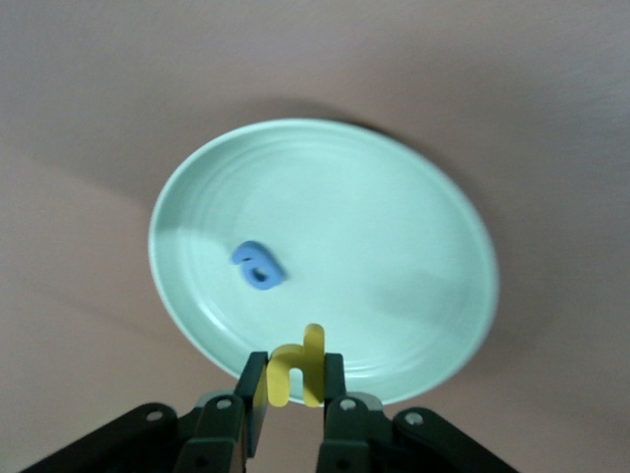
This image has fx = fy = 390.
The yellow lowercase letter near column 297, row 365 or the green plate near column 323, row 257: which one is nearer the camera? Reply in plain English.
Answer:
The yellow lowercase letter is closest.
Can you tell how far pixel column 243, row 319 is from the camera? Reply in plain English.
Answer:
I'd estimate 27.3 centimetres.
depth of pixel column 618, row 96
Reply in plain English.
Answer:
16.8 centimetres.
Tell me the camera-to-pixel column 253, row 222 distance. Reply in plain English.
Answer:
Depth: 23.5 centimetres.
